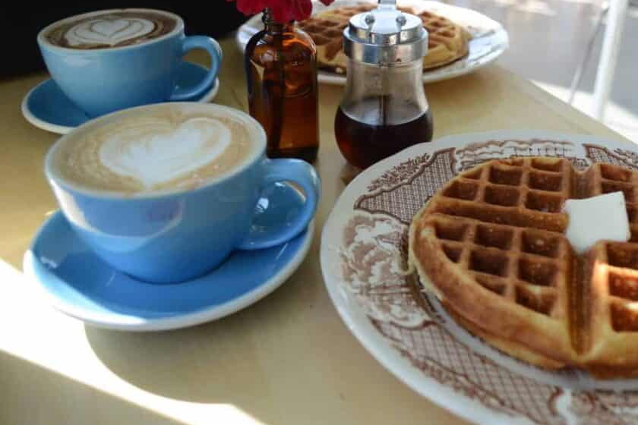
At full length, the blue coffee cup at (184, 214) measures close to 5.6 inches.
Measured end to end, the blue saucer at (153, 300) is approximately 6.3 inches.
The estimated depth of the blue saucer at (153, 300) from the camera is 22.7 inches.
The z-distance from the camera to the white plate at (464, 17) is 39.2 inches.
